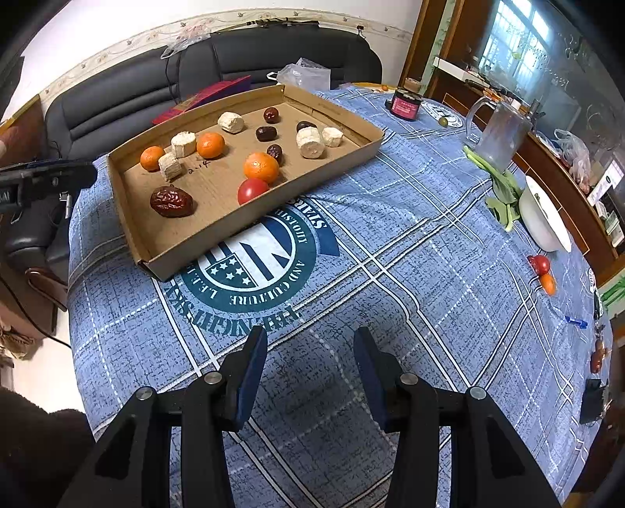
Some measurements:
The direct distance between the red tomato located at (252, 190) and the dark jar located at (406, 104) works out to 38.3cm.
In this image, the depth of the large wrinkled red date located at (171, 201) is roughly 18.8cm.
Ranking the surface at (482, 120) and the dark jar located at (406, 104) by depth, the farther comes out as the surface at (482, 120).
